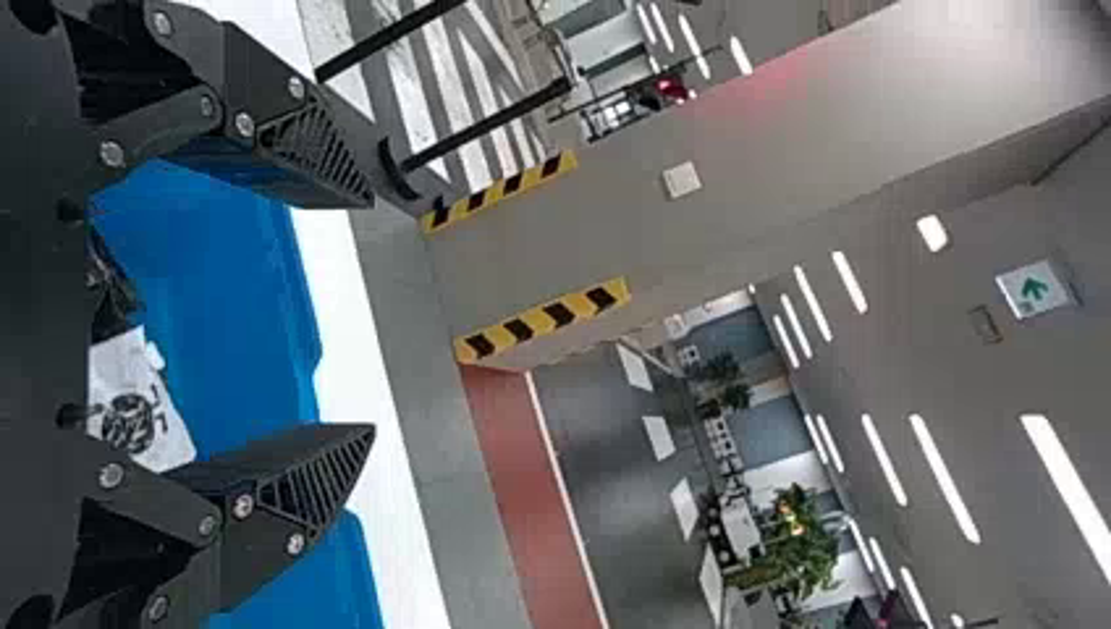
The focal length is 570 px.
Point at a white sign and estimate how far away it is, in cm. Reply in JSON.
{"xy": [1036, 292], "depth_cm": 268.8}
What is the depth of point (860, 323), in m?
6.30
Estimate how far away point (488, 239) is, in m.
2.54
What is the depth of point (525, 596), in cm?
231.3
